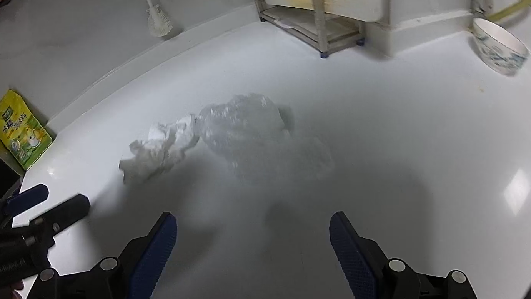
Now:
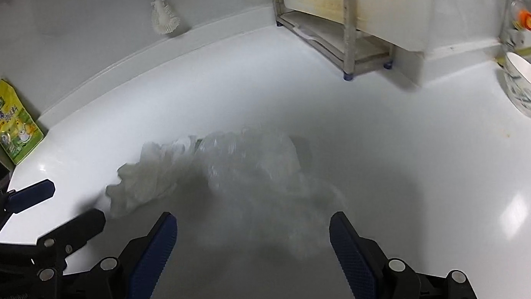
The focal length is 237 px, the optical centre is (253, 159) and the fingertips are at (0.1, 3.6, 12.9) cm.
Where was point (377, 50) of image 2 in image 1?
[348, 30]
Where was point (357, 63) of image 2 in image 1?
[330, 42]
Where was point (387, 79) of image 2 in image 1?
[360, 53]
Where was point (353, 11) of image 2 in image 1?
out of view
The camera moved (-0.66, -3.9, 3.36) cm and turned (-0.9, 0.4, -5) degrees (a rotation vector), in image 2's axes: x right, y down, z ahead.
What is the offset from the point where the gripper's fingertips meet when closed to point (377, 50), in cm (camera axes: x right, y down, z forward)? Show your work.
In image 1: (348, 30)
Lens distortion: too large to triangulate
Estimated depth ≈ 25.2 cm
Right of the camera ≈ 16.1 cm
Down from the camera ≈ -14.2 cm
Offset = (right, down, depth) - fingertips = (16.1, -14.2, 25.2) - (0.1, 3.6, 12.9) = (16.0, -17.8, 12.3) cm
Would the fingertips close on that exact spot? no
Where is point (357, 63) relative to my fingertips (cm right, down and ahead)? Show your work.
In image 1: (330, 42)
Lens distortion: large, but it has little effect on this depth
Without the rotation = (330, 42) rotated by (0.9, -0.4, 5) degrees = (339, 45)
Shift in x = 339 - 357 = -18 px
Pixels from centre = 339 - 253 = 86 px
Depth = (focal length · move right - pixels from centre · move ahead) / shift = (237 · (-0.66) - 86 · 3.36) / (-18) = (-156.42 - 288.96) / (-18) = -445.38 / (-18) = 24.7 cm
Right of the camera ≈ 12.5 cm
Down from the camera ≈ -11.5 cm
Offset = (right, down, depth) - fingertips = (12.5, -11.5, 24.7) - (0.1, 3.6, 12.9) = (12.4, -15.1, 11.8) cm
Would the fingertips close on that exact spot? no
